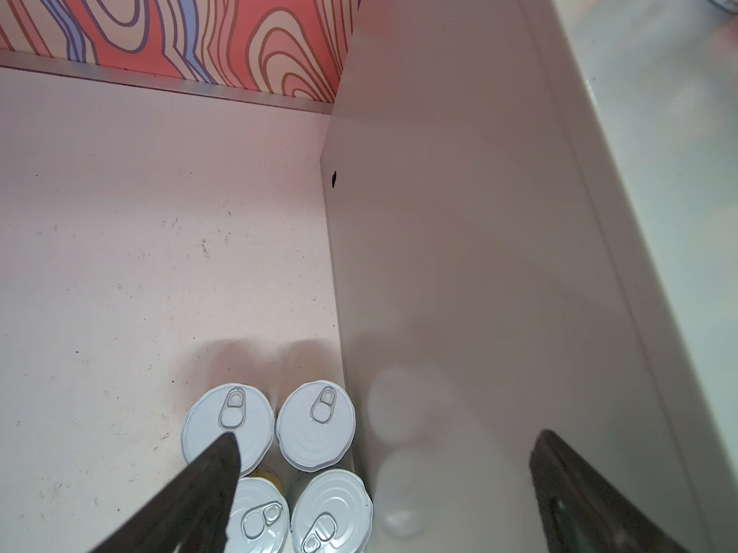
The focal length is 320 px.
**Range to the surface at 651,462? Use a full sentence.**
The surface at 651,462 has a depth from the camera of 8.3 centimeters.

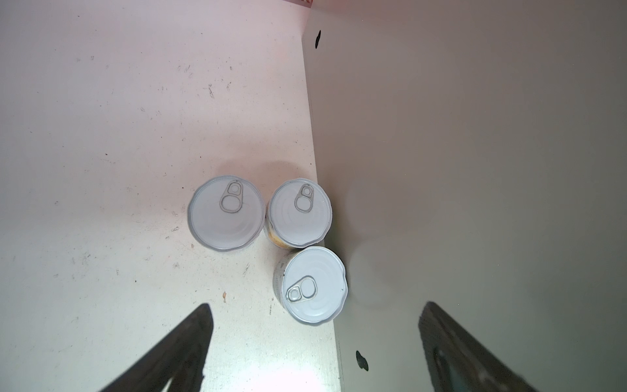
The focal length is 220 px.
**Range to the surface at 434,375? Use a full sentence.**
The surface at 434,375 has a depth from the camera of 8.4 centimeters.

